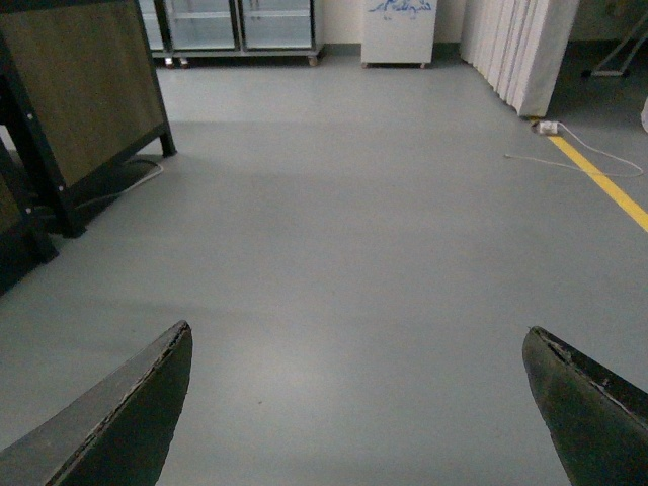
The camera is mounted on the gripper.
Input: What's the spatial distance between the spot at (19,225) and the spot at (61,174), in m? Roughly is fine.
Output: 0.18 m
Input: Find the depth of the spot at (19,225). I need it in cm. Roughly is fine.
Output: 104 cm
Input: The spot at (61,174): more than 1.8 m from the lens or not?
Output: no
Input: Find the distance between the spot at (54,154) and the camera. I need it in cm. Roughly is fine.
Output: 111 cm
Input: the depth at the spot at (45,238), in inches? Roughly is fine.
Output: 44 in
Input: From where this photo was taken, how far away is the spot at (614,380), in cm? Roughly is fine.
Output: 8 cm
